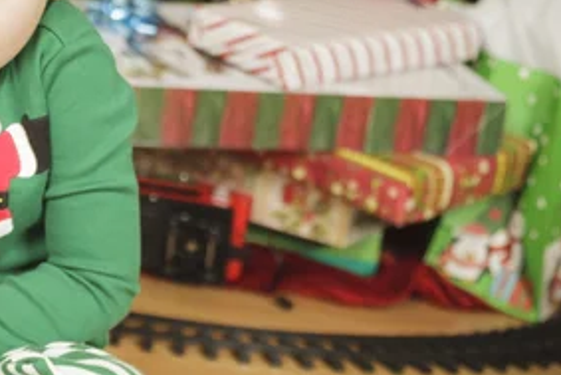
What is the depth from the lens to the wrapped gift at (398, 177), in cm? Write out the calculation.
Edge pixels: (290, 173), (535, 152)
Actual span across the view ≈ 34.2 cm
Apparent span = sqrt((535 - 290)^2 + (173 - 152)^2) = 246 px
Focal length ≈ 1140 px
Depth = focal length * actual span / apparent span = 1140 * 34.2 / 246 = 158.5 cm
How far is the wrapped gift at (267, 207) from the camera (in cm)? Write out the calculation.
Edge pixels: (137, 149), (355, 242)
Actual span across the view ≈ 34.7 cm
Apparent span = sqrt((355 - 137)^2 + (242 - 149)^2) = 237 px
Depth = focal length * actual span / apparent span = 1140 * 34.7 / 237 = 166.9 cm
